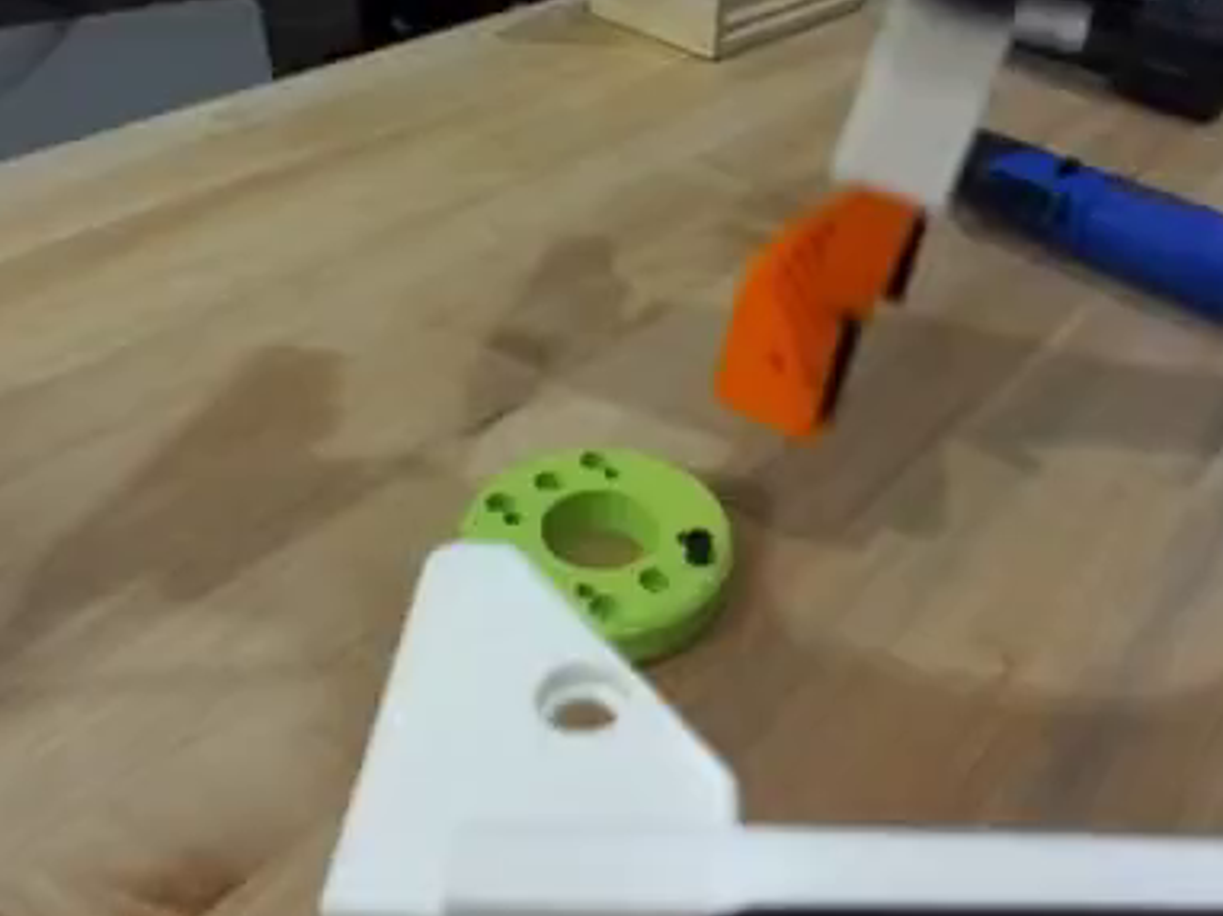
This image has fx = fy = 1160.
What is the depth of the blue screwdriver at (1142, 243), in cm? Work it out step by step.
Actual span ≈ 4.4 cm
Endpoints: (1127, 280), (1163, 194)
Span in pixels = √((1163 - 1127)² + (280 - 194)²) = 93 px
Depth = focal length × actual span / span in pixels = 1160 × 4.4 / 93 = 54.9 cm
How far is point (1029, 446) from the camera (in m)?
0.475
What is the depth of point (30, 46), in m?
1.393
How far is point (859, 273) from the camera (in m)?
0.297
